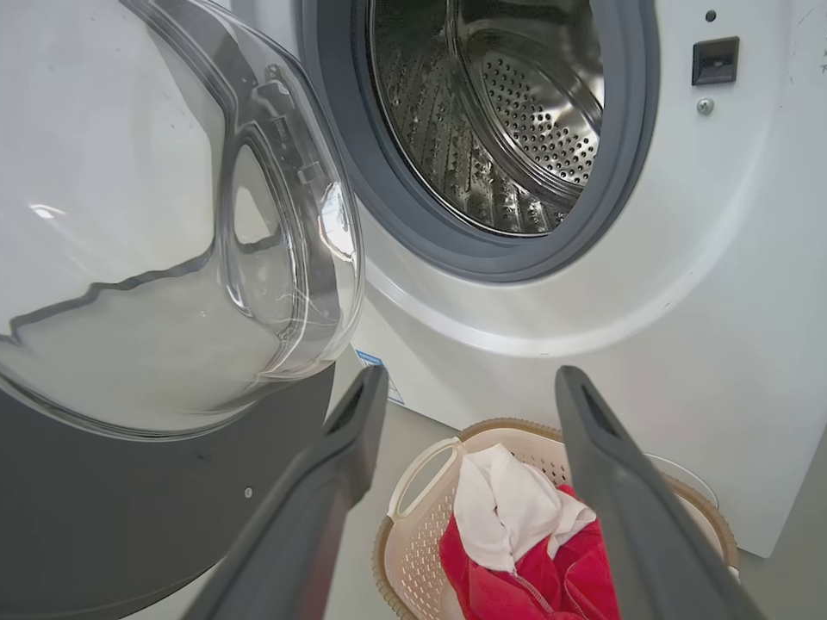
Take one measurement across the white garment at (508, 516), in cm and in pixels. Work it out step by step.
Actual size ≈ 10.7 cm
Opposite edges: (474, 561), (542, 472)
Apparent size = √((542 − 474)² + (561 − 472)²) = 112 px
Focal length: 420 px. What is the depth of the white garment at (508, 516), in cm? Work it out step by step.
Distance from the camera = focal length × actual size ÷ apparent size = 420 × 10.7 ÷ 112 = 40.1 cm
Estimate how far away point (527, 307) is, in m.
0.437
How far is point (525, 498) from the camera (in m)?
0.415
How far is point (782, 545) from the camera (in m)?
0.440
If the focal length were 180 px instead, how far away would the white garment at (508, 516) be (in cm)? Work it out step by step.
Distance from the camera = focal length × actual size ÷ apparent size = 180 × 10.7 ÷ 112 = 17.2 cm
